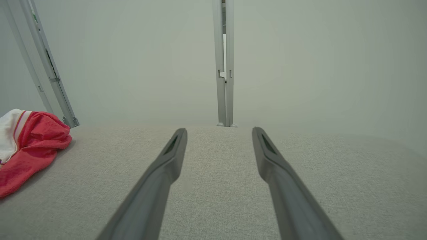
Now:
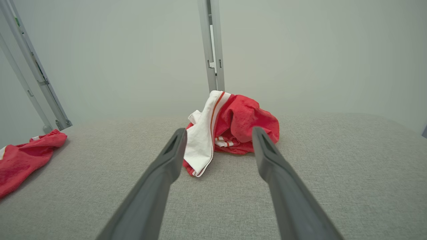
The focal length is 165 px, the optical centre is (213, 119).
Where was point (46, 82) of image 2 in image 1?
[57, 79]
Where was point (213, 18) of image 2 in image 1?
[227, 26]
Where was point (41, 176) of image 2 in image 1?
[42, 180]
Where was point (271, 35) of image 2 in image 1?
[284, 49]
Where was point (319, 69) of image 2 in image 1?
[331, 87]
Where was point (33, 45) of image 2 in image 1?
[48, 42]
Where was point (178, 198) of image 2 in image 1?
[181, 220]
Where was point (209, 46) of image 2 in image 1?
[220, 56]
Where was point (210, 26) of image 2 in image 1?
[224, 34]
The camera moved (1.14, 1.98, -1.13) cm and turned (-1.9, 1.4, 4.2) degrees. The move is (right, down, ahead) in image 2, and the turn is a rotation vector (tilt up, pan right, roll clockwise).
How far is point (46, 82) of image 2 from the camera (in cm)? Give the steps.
Same point in image 1: (57, 79)
Lens distortion: too large to triangulate
Depth ≈ 96.8 cm
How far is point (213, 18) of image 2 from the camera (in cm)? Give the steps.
Same point in image 1: (227, 26)
Lens distortion: small
Without the rotation = (227, 26) rotated by (1.9, -1.4, -4.2) degrees = (216, 18)
Shift in x = 216 - 213 = 3 px, too small to triangulate
Depth ≈ 66.4 cm
